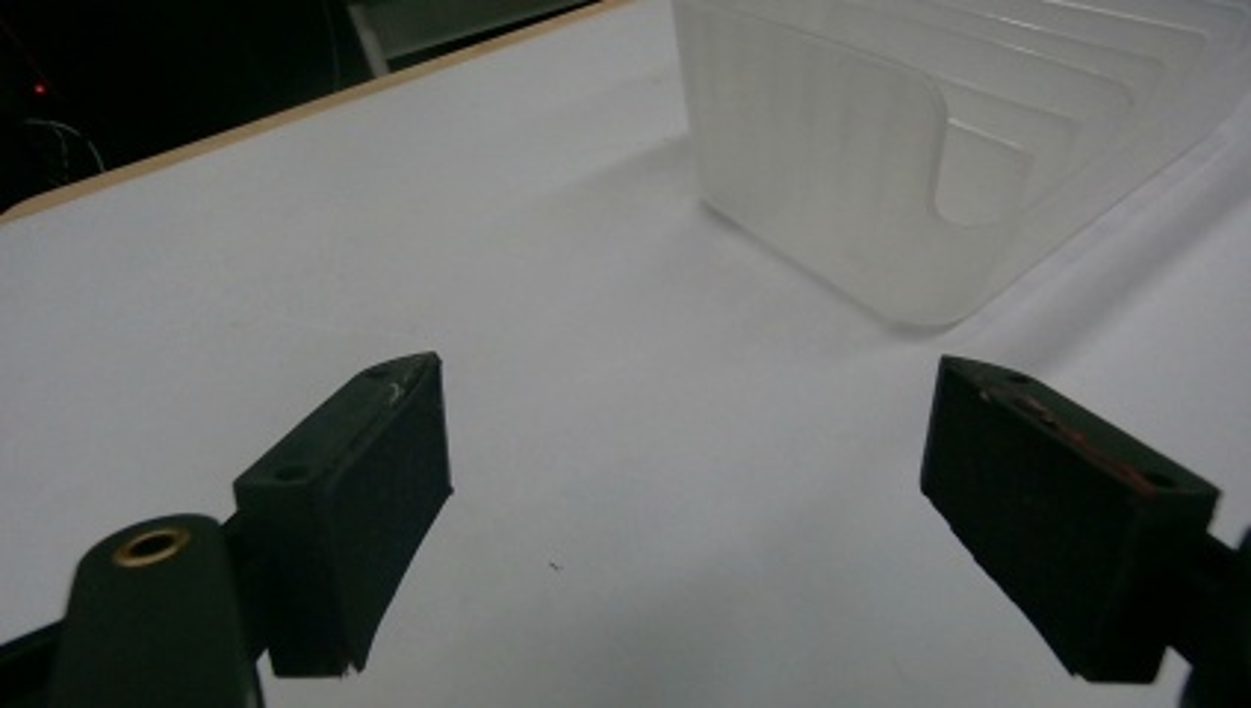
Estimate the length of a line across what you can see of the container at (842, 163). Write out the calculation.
True span ~ 19.0 cm
Edge pixels: (697, 163), (1163, 163)
Span in the image = 1163 - 697 = 466 px
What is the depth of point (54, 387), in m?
0.26
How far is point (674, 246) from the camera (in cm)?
27.8
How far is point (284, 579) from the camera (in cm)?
6.7
